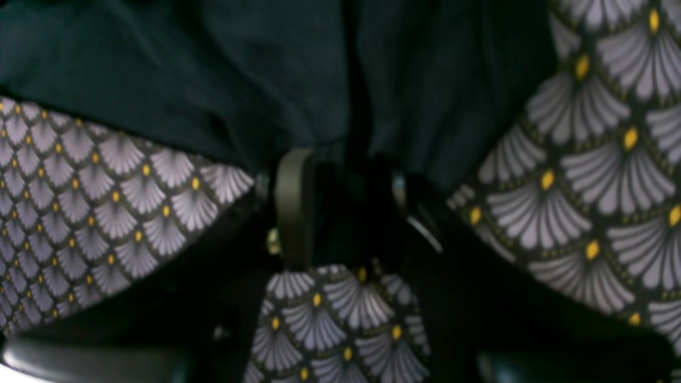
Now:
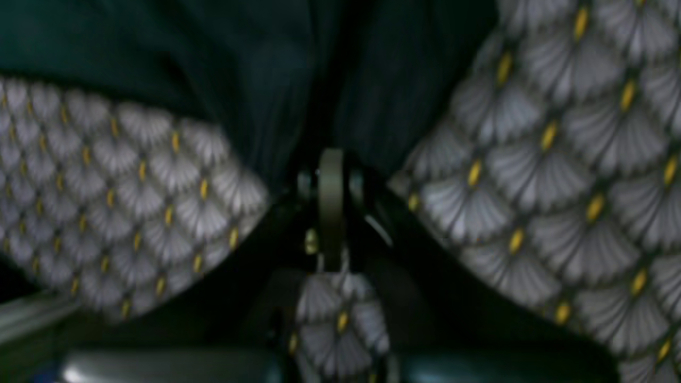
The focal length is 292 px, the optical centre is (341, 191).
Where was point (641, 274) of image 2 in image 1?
out of view
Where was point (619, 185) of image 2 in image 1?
out of view
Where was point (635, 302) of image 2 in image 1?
out of view
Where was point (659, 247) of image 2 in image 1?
out of view
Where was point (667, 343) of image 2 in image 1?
out of view
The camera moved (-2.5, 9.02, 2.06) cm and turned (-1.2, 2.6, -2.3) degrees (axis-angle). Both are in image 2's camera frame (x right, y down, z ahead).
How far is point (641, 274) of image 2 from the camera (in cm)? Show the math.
In image 1: out of view, so can't triangulate
Estimated depth: about 9.7 cm
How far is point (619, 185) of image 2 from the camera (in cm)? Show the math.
In image 1: out of view, so can't triangulate
Estimated depth: about 9.7 cm
